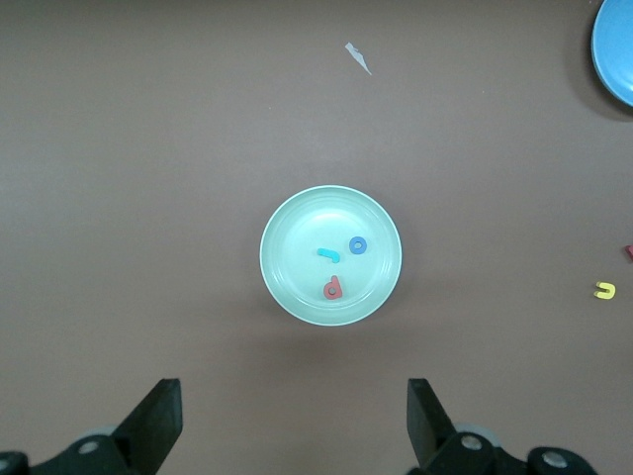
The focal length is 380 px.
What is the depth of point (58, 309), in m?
0.57
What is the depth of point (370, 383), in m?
0.57
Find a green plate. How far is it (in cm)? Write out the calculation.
Pixel: (330, 237)
Edges: (260, 255), (401, 255)
Apparent size = 401 − 260 = 141 px
Actual size ≈ 19.6 cm
Depth = focal length × actual size ÷ apparent size = 380 × 19.6 ÷ 141 = 52.8 cm
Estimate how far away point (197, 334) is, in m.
0.57
